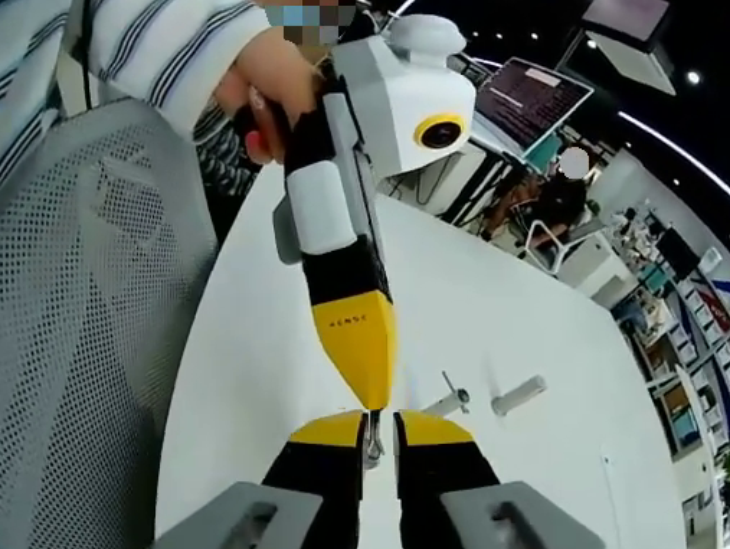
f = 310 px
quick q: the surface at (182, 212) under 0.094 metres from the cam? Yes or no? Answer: No
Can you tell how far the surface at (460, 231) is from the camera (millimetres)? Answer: Roughly 579 millimetres from the viewpoint.
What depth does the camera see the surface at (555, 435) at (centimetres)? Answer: About 30.7 centimetres.
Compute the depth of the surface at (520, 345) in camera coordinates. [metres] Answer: That's 0.410 metres.
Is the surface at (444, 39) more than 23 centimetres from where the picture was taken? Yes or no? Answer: No
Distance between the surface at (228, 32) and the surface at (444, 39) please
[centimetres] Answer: Just about 10.9 centimetres.
